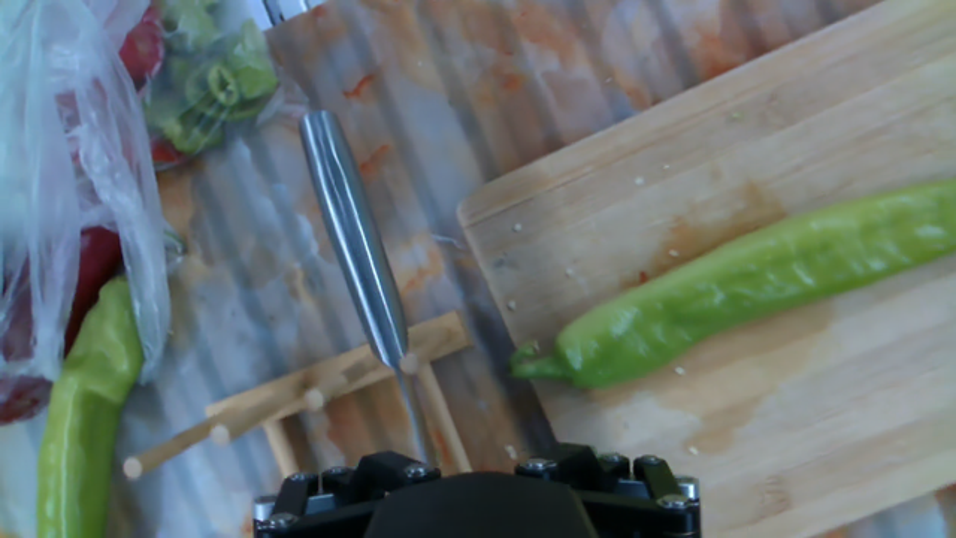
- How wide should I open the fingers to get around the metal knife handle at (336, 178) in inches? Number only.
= 0.7
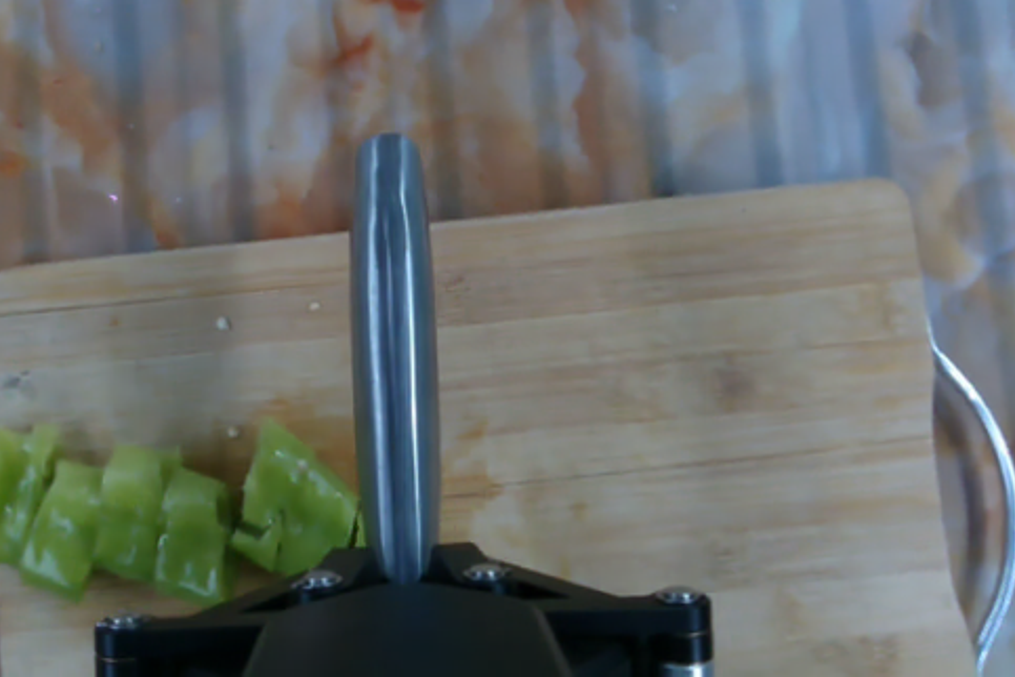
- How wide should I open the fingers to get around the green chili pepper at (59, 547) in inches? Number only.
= 0.8
